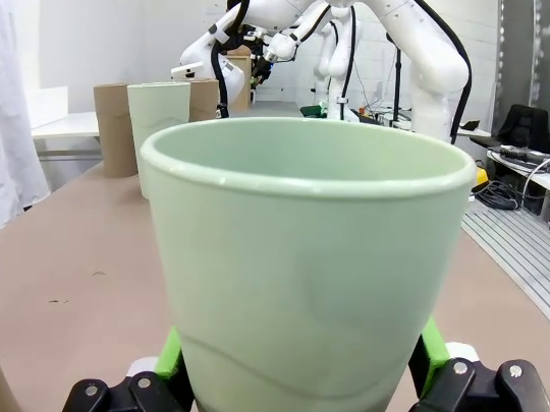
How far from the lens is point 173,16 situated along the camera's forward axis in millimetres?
2997

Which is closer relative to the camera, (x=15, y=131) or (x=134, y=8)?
(x=15, y=131)

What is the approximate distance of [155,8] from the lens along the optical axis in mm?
2923

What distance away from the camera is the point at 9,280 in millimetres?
284

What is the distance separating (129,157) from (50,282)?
34.5cm

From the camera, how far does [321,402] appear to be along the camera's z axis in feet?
0.262

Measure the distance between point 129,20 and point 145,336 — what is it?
3051mm

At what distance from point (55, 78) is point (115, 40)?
0.874m

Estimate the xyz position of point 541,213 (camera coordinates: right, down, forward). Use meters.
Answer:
(0.767, 0.021, 0.871)

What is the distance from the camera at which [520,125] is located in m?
2.480

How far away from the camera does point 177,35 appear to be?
3.070m

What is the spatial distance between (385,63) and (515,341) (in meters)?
3.245

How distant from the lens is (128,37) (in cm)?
262.9

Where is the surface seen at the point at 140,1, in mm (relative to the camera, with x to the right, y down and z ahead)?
(-1179, -1806, 2760)

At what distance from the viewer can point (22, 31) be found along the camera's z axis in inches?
57.66

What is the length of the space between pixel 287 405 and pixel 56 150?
169.8 centimetres

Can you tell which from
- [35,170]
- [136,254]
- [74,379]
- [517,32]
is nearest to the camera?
[74,379]

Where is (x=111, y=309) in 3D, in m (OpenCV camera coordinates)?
(-0.129, 0.083, 0.266)

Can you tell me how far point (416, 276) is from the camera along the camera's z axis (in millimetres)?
68

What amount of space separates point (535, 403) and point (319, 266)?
0.069 m

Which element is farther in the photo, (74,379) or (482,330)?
(482,330)

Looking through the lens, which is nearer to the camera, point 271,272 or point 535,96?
point 271,272

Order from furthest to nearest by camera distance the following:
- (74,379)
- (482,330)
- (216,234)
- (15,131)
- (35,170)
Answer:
1. (35,170)
2. (15,131)
3. (482,330)
4. (74,379)
5. (216,234)
